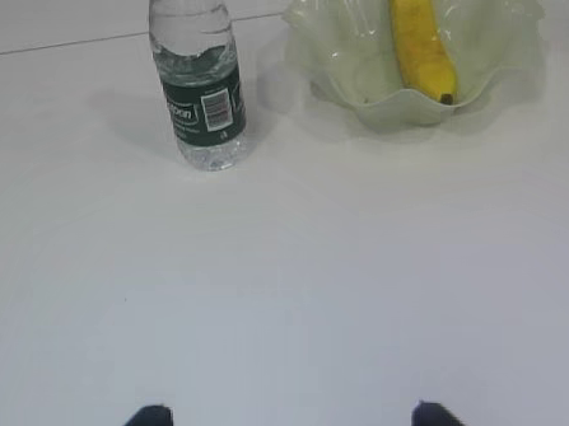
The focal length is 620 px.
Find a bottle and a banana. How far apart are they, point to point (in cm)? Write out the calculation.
Bottle: at (191, 31), depth ≈ 42.6 cm
Banana: at (425, 66), depth ≈ 50.6 cm
Offset in the image plane ≈ 17.7 cm
Depth offset = 50.6 - 42.6 = 8.0 cm
Total distance = √(offset in the image plane² + depth offset²) = √(17.7² + 8.0²) = 19.4 cm
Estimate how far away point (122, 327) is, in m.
0.422
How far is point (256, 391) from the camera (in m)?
0.384
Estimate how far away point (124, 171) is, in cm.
52.1
